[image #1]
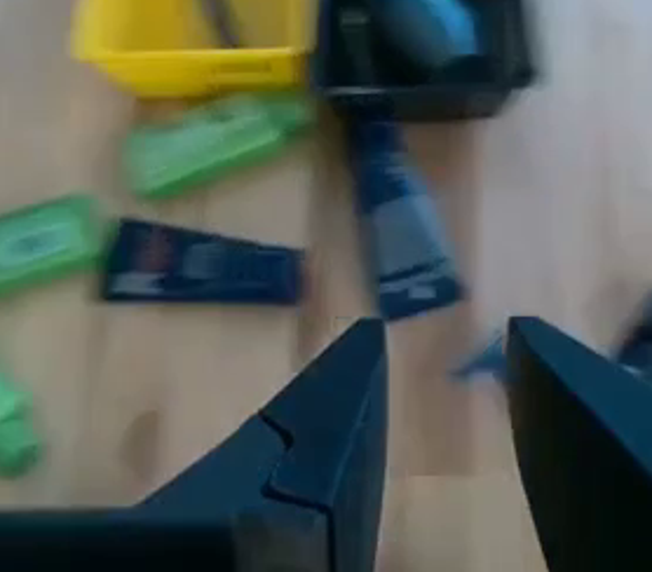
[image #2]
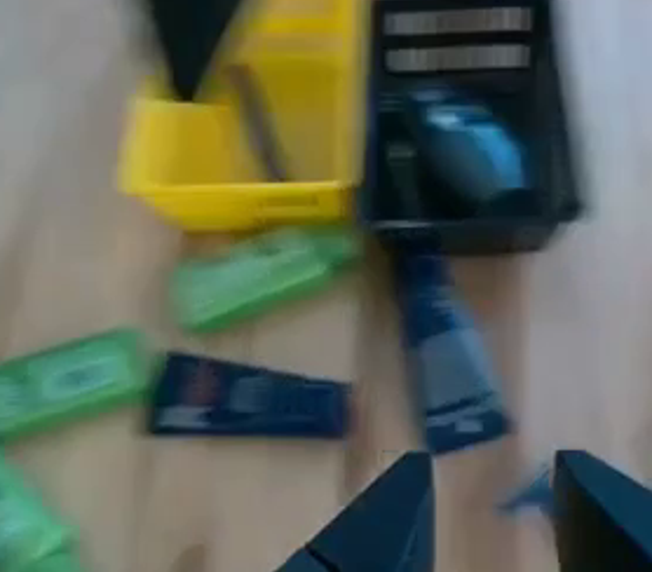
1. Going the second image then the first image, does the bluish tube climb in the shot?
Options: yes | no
yes
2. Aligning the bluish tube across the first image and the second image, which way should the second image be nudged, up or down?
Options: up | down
up
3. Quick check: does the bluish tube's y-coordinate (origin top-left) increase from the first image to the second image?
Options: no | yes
yes
